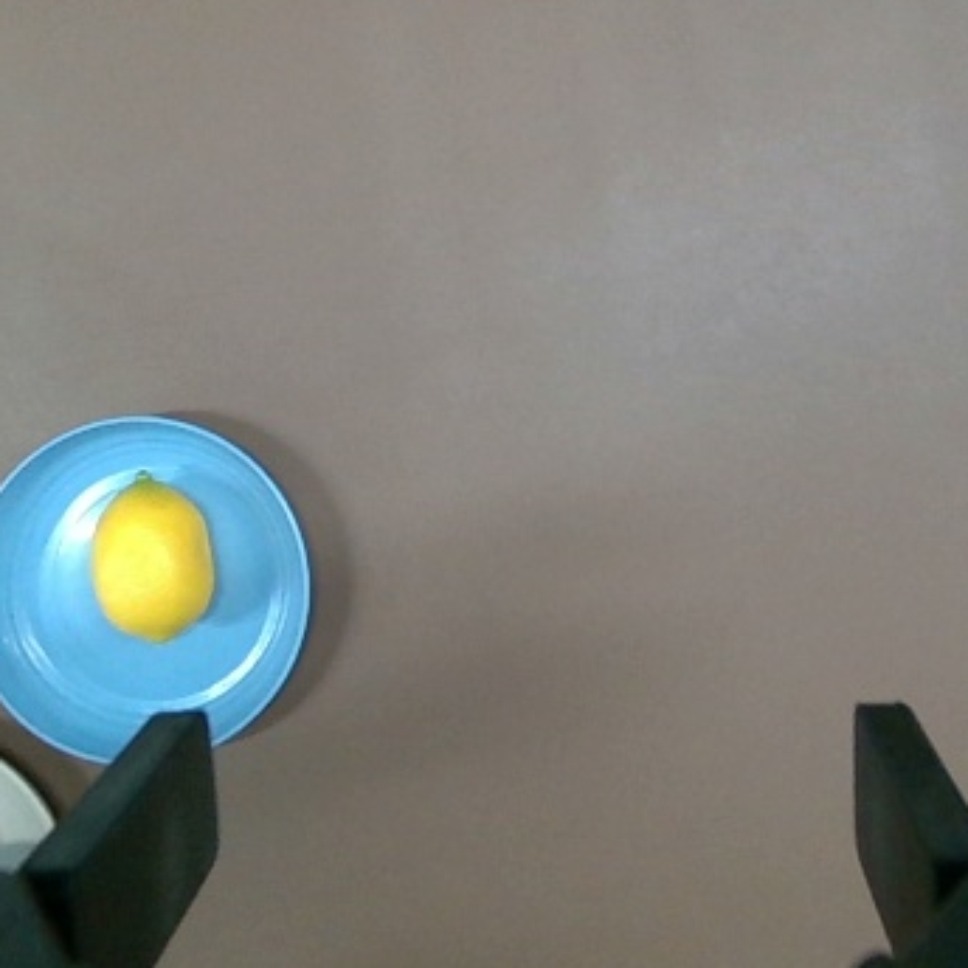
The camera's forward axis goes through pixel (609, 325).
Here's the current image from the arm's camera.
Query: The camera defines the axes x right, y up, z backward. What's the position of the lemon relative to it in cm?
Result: [-24.6, -12.2, -58.0]
